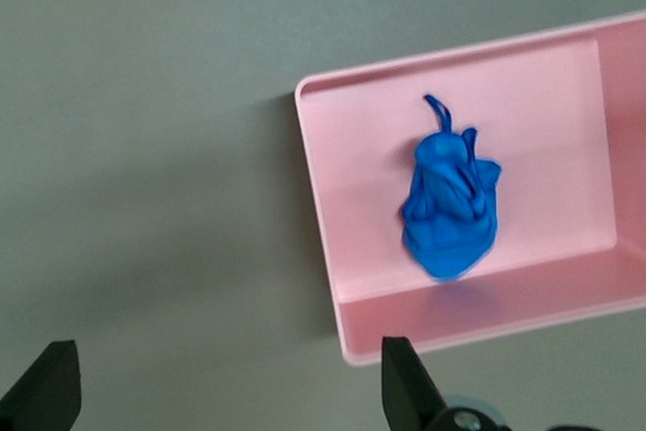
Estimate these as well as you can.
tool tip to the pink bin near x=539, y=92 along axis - 33.2 centimetres
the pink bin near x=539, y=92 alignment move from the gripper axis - 27.6 centimetres to the right, 8.8 centimetres up
